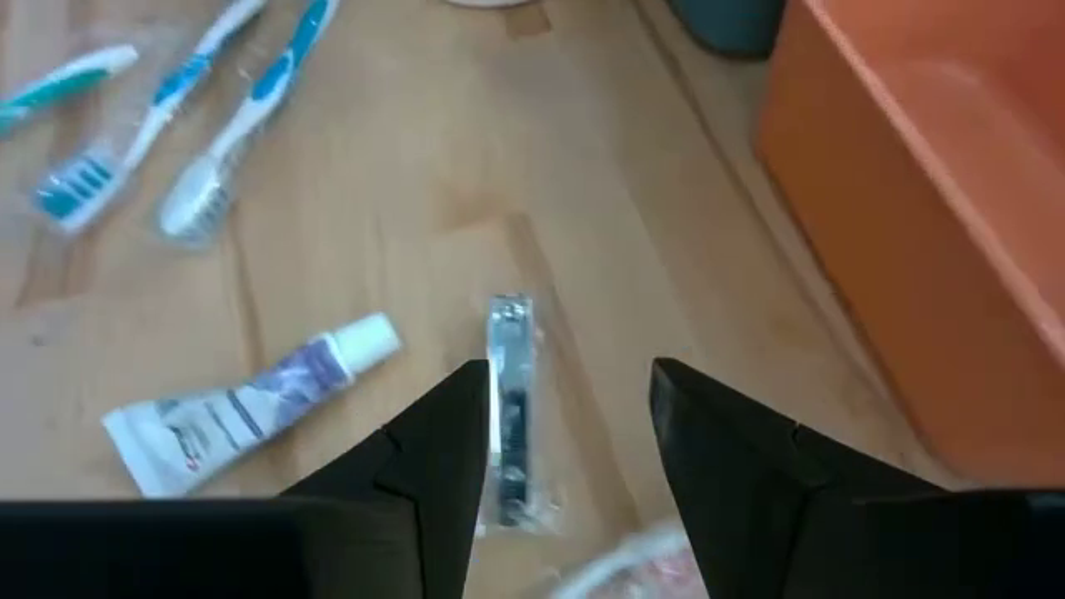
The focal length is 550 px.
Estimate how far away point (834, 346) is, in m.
0.206
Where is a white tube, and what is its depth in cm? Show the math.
Position in the image: (250, 408)
Opposite edges: (123, 462), (362, 373)
Apparent size = sqrt((362 - 123)**2 + (462 - 373)**2) = 255 px
Physical size ~ 8.3 cm
Distance from the camera = focal length * physical size / apparent size = 550 * 8.3 / 255 = 17.9 cm
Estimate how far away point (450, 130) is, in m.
0.247
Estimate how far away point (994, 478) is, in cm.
16.4
